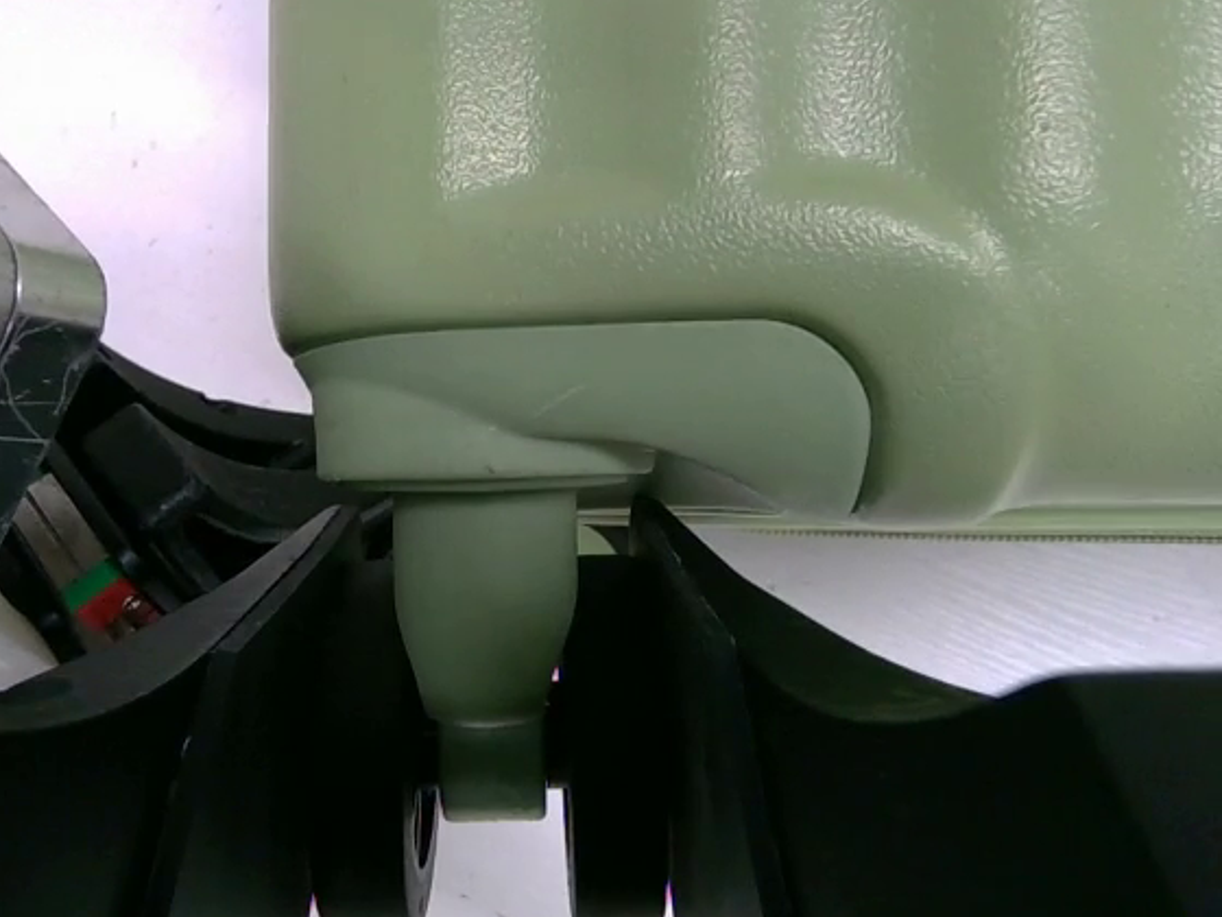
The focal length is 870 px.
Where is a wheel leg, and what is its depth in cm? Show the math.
Location: (481, 645)
Edge pixels: (409, 656), (559, 656)
Span in the image = 559 − 409 = 150 px
Physical span ≈ 1.8 cm
Distance from the camera = focal length × physical span ÷ span in the image = 870 × 1.8 ÷ 150 = 10.4 cm
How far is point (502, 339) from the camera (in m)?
0.088
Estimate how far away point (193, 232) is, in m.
0.379
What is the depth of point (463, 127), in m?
0.086
